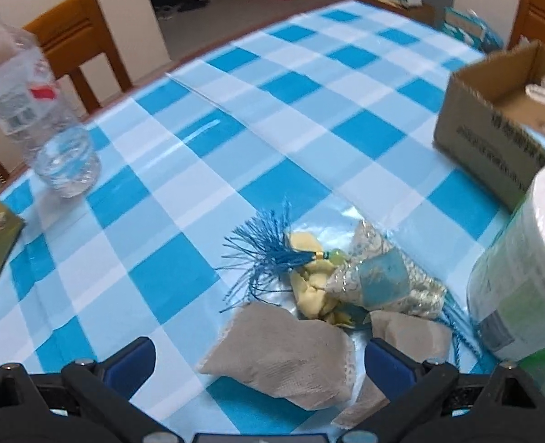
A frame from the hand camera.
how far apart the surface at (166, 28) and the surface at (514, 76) 285.7 centimetres
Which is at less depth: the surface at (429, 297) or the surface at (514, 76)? the surface at (429, 297)
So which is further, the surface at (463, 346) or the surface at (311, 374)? the surface at (463, 346)
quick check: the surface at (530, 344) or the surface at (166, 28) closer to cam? the surface at (530, 344)
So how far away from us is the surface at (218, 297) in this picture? 23.5 centimetres
